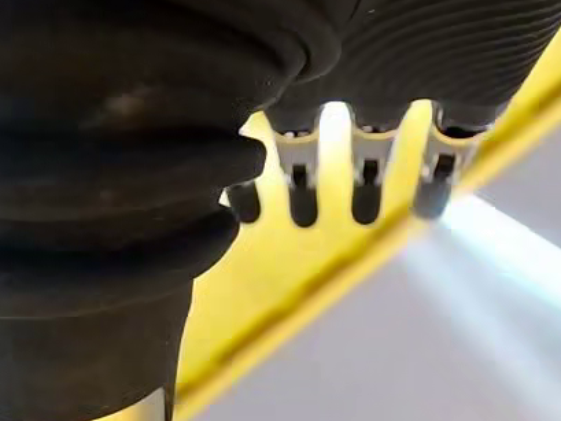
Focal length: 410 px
Prompt: The point at (387, 128) — depth?
Response: 13.6 centimetres.

Prompt: If I'm looking through this camera, how far away is the point at (506, 70)?
Response: 9.7 centimetres.

Prompt: how far away is the point at (172, 214) from the camera in this shot
Response: 6.8 centimetres.

